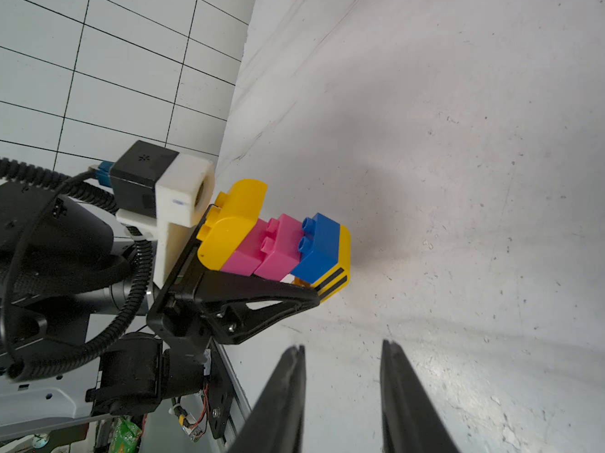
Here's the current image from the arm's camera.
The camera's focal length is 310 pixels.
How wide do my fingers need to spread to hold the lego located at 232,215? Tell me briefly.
2.9 cm
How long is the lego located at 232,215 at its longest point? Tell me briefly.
My estimate is 6.3 cm.
